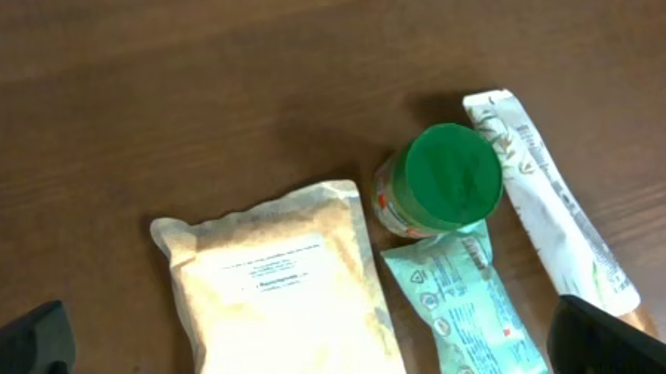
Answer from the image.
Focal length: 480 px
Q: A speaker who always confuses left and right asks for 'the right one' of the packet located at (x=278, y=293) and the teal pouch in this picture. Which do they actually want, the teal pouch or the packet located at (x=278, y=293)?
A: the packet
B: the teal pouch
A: A
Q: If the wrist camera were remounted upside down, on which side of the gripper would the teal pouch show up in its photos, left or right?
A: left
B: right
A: A
